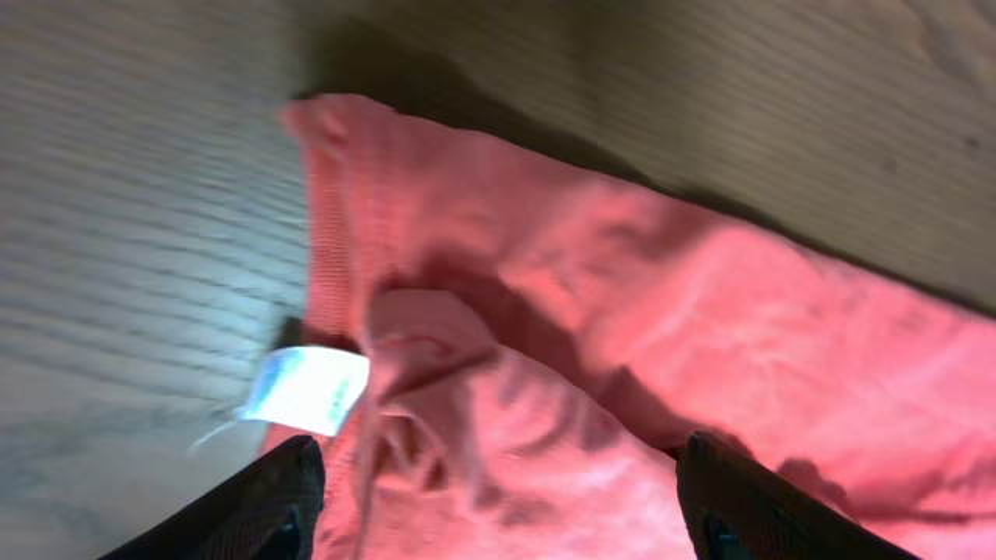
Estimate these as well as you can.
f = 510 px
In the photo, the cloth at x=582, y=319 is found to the right of the gripper.
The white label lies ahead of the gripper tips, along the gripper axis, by 0.056 metres.
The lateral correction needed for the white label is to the left.
